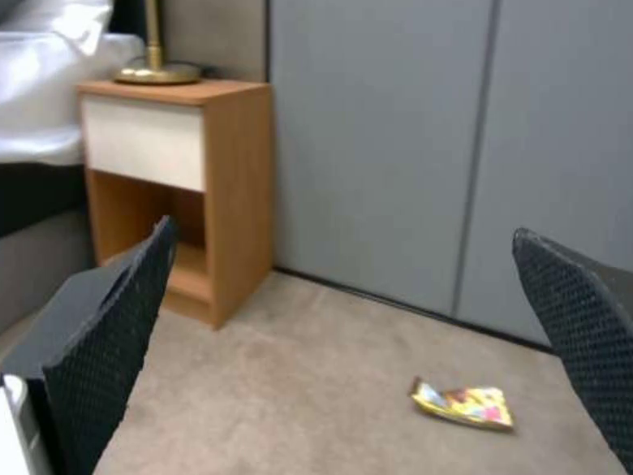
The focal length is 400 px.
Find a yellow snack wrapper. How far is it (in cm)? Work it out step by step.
Position in the image: (465, 405)
Opposite edges: (411, 398), (508, 410)
Size in the image = sqrt((508 - 411)^2 + (410 - 398)^2) = 98 px
Physical size: about 19.2 cm
Distance from the camera = focal length * physical size / size in the image = 400 * 19.2 / 98 = 78.4 cm
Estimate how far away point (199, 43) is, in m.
1.184
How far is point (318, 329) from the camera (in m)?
1.020
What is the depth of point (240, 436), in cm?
74.2
